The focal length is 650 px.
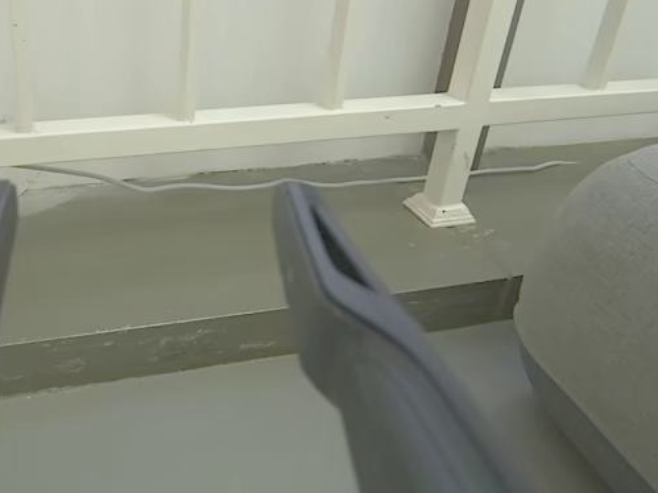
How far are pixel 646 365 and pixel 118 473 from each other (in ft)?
1.53

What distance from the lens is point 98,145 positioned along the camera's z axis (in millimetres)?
698

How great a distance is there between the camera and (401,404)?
0.08 metres

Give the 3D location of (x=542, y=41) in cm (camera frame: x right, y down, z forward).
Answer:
(33.2, -33.0, 113.5)

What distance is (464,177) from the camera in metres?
0.98

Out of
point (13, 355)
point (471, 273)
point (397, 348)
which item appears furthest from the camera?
point (471, 273)

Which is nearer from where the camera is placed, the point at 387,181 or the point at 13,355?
the point at 13,355

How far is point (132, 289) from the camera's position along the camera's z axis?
2.463 feet

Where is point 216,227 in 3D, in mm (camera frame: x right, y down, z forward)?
(-149, -25, 893)

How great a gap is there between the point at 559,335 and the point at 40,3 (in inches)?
27.77

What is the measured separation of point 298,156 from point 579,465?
53.3 centimetres

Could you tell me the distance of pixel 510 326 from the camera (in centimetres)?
93.9

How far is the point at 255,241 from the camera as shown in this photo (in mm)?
878

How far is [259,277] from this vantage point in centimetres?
81.8

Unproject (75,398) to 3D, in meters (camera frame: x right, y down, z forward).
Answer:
(-0.272, 0.173, 0.691)

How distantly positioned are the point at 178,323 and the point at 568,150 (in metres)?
0.83

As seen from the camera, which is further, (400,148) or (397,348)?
(400,148)

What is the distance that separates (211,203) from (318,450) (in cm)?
38.4

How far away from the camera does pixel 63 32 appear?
80.7 cm

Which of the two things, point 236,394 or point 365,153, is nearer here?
point 236,394

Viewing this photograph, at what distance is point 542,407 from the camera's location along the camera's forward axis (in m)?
0.82

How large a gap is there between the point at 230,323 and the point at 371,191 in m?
0.38

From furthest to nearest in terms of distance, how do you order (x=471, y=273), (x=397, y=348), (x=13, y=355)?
(x=471, y=273) → (x=13, y=355) → (x=397, y=348)
